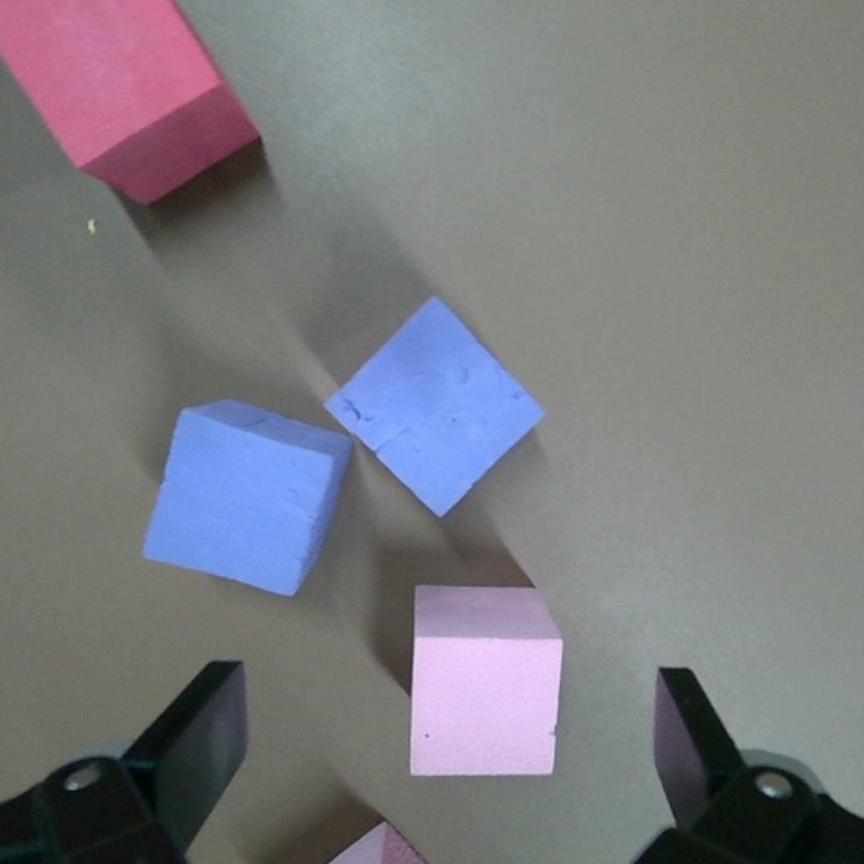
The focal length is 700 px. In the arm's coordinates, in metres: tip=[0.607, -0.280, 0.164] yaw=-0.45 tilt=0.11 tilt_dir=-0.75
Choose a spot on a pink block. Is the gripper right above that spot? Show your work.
Pink block: pixel (119, 76)
Going straight down, the gripper lands at: (437, 528)
Offset right in the picture ≈ -0.106 m
Offset up in the picture ≈ 0.181 m
Picture right, in the arm's axes = (cos(yaw), sin(yaw)) = (cos(-0.45), sin(-0.45)) = (0.900, -0.435)
Picture up, in the arm's axes = (-sin(yaw), cos(yaw)) = (0.435, 0.900)
Move = offset right · picture right + offset up · picture up = -0.106 · (0.900, -0.435) + 0.181 · (0.435, 0.900) = (-0.017, 0.209) m
New position = tip + move = (0.607, -0.280) + (-0.017, 0.209) = (0.590, -0.071) m
Distance to move = √((-0.017)² + 0.209²) = 0.210 m
Lined up (within 0.02 m)? 0.210 ≥ 0.02, so no
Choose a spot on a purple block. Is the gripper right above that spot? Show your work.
Purple block: pixel (436, 405)
Going straight down, the gripper lands at: (437, 528)
Offset right in the picture ≈ 0.000 m
Offset up in the picture ≈ 0.064 m
Picture right, in the arm's axes = (cos(yaw), sin(yaw)) = (cos(-0.45), sin(-0.45)) = (0.900, -0.435)
Picture up, in the arm's axes = (-sin(yaw), cos(yaw)) = (0.435, 0.900)
Move = offset right · picture right + offset up · picture up = 0.000 · (0.900, -0.435) + 0.064 · (0.435, 0.900) = (0.028, 0.058) m
New position = tip + move = (0.607, -0.280) + (0.028, 0.058) = (0.635, -0.222) m
Distance to move = √(0.028² + 0.058²) = 0.064 m
Lined up (within 0.02 m)? 0.064 ≥ 0.02, so no
